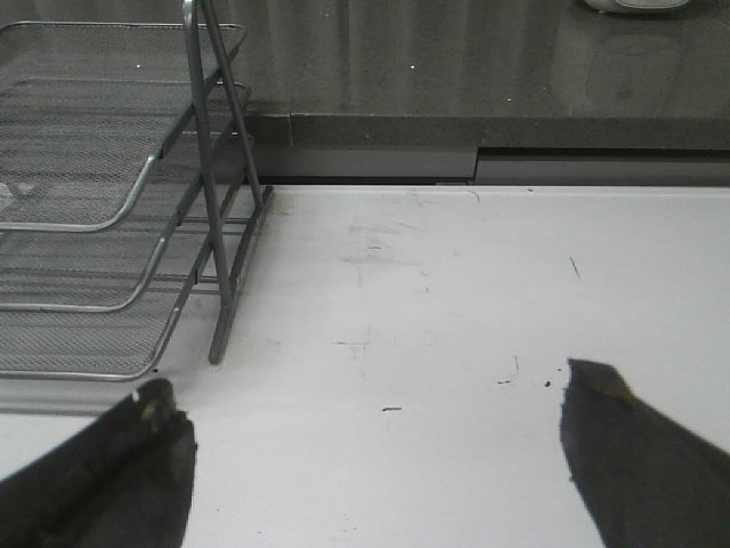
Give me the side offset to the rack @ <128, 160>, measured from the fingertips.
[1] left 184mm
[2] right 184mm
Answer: 1
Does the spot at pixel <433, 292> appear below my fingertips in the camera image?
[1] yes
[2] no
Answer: 2
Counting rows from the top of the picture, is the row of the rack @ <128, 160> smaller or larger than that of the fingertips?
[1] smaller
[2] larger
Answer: 1
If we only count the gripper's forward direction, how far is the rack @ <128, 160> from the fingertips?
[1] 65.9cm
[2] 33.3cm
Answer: 2
